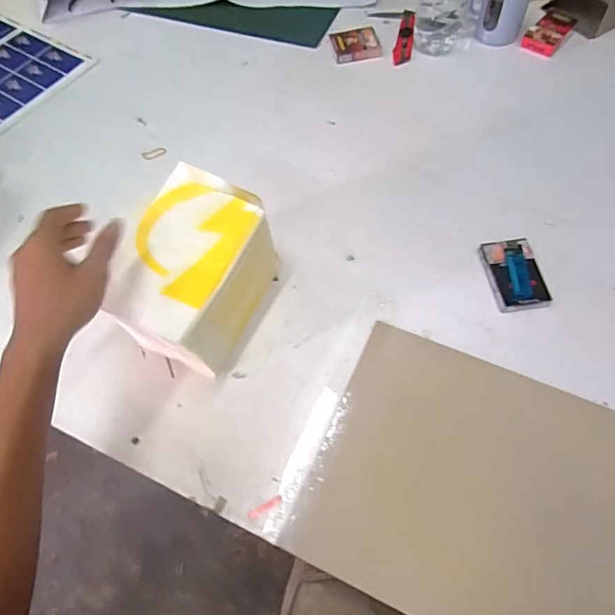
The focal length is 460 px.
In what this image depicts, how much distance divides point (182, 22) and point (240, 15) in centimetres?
12.1

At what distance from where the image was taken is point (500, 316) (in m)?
0.598

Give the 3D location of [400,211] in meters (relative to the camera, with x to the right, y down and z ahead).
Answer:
(0.141, -0.145, 0.696)

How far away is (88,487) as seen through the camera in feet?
3.918

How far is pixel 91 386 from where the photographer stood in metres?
0.581

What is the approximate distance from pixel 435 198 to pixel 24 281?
55.8cm

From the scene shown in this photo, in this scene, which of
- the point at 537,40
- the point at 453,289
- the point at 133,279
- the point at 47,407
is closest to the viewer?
the point at 47,407

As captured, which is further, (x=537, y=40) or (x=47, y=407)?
(x=537, y=40)

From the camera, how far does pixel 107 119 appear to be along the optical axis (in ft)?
2.648

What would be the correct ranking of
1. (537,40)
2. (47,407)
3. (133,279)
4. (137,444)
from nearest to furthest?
(47,407) < (133,279) < (137,444) < (537,40)

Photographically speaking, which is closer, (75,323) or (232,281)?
(75,323)

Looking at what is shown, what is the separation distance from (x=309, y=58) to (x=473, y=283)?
1.813 ft

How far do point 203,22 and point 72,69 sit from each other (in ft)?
0.903

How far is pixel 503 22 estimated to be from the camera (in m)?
0.853

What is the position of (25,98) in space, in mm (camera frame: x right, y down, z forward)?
(-525, -390, 859)

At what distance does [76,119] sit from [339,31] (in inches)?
20.28

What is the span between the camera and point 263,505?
51.0 centimetres

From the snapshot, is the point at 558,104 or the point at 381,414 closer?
the point at 381,414

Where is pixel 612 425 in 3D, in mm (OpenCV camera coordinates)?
(344, 133, 520)

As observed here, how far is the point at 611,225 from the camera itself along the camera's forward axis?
67.6 centimetres

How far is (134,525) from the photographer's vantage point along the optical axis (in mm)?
1159

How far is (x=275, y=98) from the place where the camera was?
819 mm

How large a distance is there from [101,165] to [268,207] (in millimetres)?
293
